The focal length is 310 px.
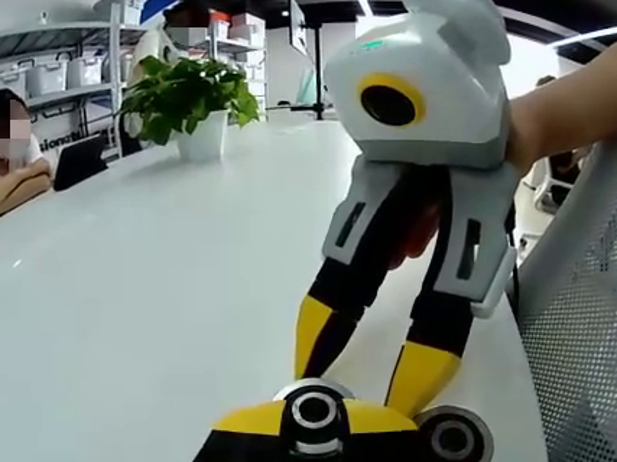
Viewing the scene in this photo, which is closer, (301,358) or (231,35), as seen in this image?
(301,358)

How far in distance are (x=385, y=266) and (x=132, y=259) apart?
0.856ft

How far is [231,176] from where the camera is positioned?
0.566 m

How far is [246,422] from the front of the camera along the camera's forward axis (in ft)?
0.273

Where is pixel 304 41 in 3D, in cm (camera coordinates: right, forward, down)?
(-4.9, 190.0, -137.2)

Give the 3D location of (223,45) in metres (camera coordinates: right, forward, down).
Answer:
(-1.133, 3.384, -2.458)

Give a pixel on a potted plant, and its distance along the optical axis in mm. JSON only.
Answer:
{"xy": [192, 91], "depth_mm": 648}

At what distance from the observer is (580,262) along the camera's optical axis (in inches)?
6.19

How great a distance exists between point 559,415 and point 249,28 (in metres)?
4.802

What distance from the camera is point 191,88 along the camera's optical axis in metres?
0.645

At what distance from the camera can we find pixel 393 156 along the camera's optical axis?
0.144m

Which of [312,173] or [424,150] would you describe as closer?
[424,150]

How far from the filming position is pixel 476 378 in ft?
0.466

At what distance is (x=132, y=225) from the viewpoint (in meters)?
0.371

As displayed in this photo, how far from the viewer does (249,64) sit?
404.5 cm

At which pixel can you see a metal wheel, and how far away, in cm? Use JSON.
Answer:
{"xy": [314, 412], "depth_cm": 12.0}

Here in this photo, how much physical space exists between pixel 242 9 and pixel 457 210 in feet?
17.608

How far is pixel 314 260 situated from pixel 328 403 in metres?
0.163

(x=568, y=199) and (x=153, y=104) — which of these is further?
(x=153, y=104)
